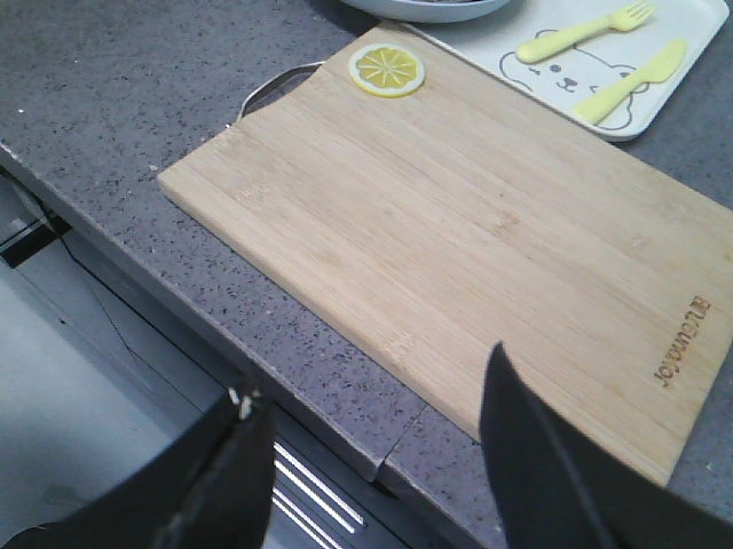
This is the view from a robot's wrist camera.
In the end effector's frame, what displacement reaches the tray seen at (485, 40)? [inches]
3.9 right, 3.1 up, 16.6 forward

